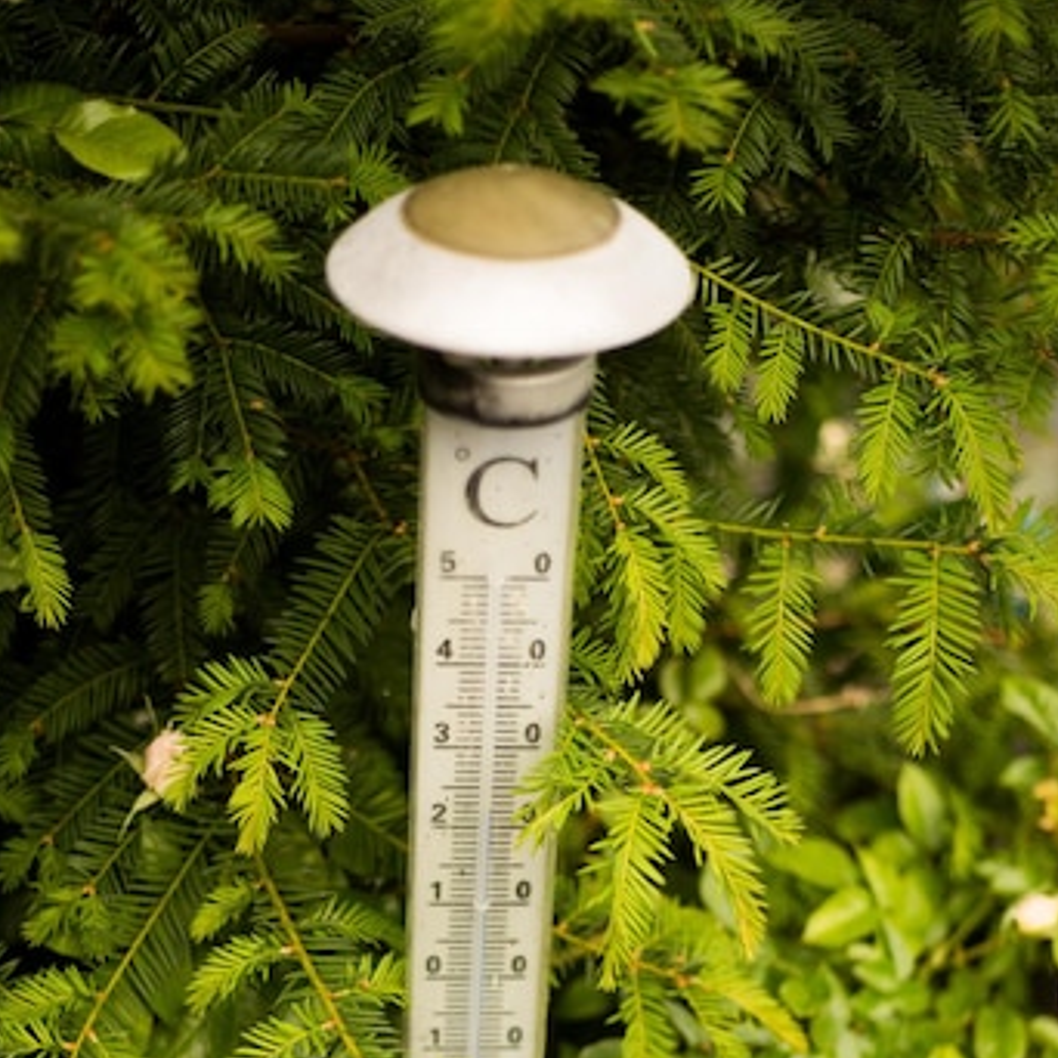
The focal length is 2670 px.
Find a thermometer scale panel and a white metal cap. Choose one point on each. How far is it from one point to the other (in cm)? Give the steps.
Thermometer scale panel: at (484, 740), depth ~ 104.1 cm
White metal cap: at (508, 267), depth ~ 89.1 cm
Difference across the image ~ 14.8 cm
Depth difference = 104.1 - 89.1 = 15.0 cm
Total distance = sqrt(difference across the image**2 + depth difference**2) = sqrt(14.8**2 + 15.0**2) = 21.1 cm
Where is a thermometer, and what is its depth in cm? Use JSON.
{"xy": [496, 573], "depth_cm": 100.4}
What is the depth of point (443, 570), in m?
1.003
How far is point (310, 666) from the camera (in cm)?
111.9
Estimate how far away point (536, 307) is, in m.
0.887
